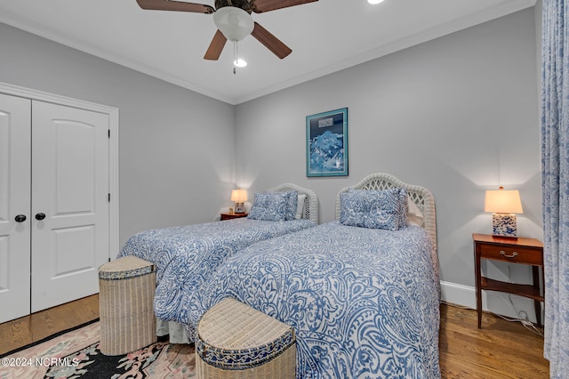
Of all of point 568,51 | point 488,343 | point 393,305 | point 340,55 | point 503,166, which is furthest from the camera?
point 340,55

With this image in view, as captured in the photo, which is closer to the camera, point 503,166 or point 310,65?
point 503,166

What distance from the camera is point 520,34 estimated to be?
2.28 meters

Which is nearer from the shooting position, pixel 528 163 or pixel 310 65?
pixel 528 163

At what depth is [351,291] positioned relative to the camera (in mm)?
1126

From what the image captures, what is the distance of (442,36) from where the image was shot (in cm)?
266

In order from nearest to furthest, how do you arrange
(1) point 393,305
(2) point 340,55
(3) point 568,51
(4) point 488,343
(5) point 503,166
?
(1) point 393,305 → (3) point 568,51 → (4) point 488,343 → (5) point 503,166 → (2) point 340,55

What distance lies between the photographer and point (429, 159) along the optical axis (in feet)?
8.98

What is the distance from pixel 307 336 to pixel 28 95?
3.39 metres

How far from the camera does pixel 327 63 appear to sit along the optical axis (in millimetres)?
3363

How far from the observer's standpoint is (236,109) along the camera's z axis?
470 centimetres

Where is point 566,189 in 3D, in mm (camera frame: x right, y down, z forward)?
(1430, 2, 1272)

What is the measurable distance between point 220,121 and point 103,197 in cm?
219

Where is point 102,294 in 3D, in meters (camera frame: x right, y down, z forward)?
(-1.32, 0.77, 1.83)

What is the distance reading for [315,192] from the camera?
3.64 m

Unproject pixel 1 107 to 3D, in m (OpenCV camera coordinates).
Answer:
(-2.68, -0.78, 2.38)

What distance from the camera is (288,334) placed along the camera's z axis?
1.13 metres

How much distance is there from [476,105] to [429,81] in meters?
0.54

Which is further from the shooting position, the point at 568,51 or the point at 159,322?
the point at 159,322

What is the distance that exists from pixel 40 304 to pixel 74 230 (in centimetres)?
77

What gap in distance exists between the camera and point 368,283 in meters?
1.15

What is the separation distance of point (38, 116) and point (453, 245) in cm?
448

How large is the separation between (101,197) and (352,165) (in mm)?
3128
